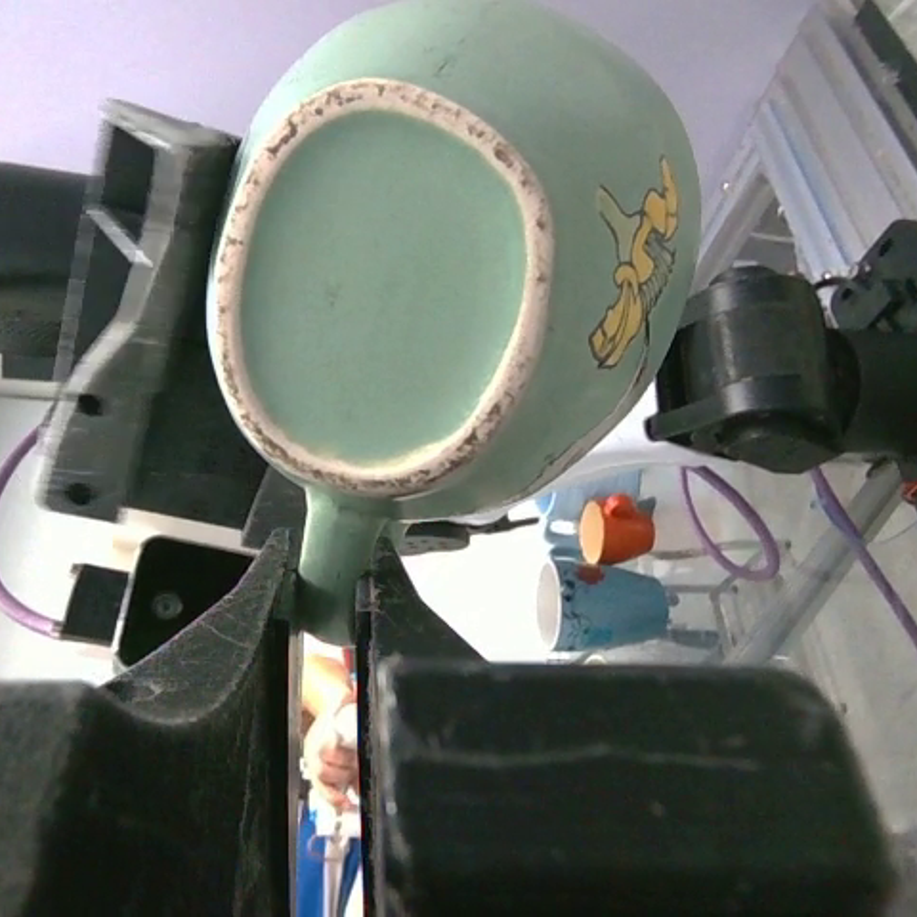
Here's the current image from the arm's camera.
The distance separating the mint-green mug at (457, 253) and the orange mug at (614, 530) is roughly 63.0 centimetres.
